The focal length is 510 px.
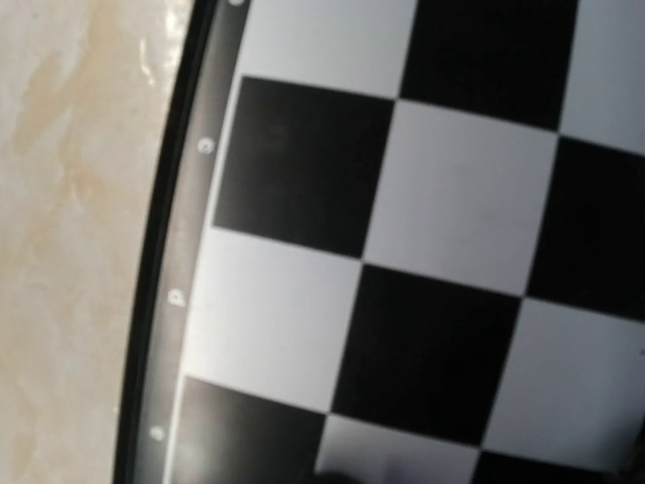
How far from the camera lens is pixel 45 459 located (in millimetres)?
133

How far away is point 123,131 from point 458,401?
0.100 meters

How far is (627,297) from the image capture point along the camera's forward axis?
0.091 meters

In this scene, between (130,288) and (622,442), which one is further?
(130,288)

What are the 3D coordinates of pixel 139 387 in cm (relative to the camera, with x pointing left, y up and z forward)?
(3.9, -3.2, 10.8)

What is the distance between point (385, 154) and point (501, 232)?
26mm

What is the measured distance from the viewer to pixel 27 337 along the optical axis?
0.131 metres

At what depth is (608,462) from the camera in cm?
9.2

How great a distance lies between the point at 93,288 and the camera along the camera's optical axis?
0.127m

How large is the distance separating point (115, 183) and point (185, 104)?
3.4cm

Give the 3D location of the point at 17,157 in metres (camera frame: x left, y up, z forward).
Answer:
(0.083, 0.023, 0.129)

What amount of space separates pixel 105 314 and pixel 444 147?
0.092m

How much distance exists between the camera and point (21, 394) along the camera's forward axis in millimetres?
133

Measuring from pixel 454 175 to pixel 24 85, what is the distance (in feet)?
0.380

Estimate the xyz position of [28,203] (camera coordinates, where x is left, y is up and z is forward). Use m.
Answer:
(0.079, 0.011, 0.129)

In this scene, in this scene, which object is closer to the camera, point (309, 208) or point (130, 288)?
point (309, 208)

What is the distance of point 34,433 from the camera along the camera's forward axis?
0.133 metres

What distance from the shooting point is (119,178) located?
0.124m

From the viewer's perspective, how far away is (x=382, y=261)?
98 mm

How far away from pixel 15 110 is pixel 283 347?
0.100 meters
